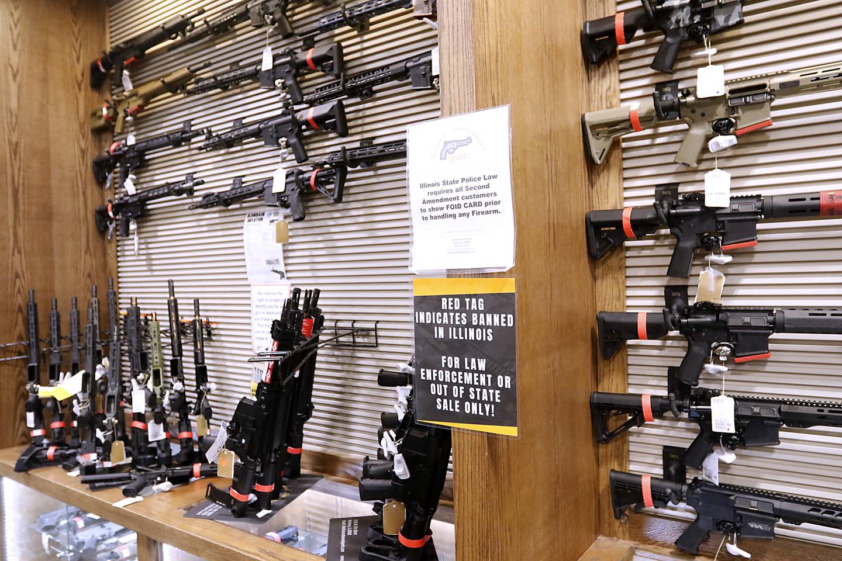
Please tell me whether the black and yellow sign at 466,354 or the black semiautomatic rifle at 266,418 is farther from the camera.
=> The black semiautomatic rifle.
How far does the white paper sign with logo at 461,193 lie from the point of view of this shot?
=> 1.23 meters.
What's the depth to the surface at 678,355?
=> 1.60 meters.
